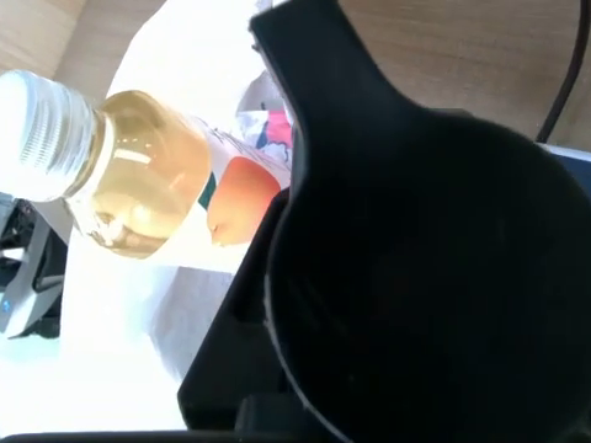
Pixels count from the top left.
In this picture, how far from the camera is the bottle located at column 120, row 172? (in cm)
14 cm.
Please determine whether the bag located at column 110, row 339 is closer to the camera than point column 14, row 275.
Yes.
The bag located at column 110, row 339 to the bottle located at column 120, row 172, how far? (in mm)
222 mm.
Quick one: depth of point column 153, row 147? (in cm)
14 cm.
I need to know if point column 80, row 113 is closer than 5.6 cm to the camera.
No.
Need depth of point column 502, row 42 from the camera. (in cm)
20 cm.
